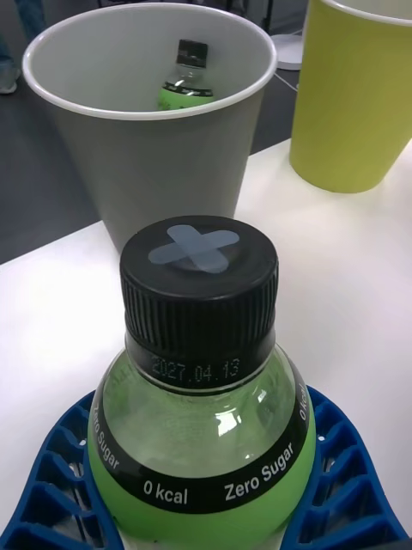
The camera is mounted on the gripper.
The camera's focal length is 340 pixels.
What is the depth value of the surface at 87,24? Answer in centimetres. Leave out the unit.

32.1

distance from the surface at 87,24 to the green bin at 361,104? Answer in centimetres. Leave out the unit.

30.9

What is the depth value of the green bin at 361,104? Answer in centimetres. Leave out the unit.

39.3

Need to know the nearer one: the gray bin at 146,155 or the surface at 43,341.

gray bin at 146,155

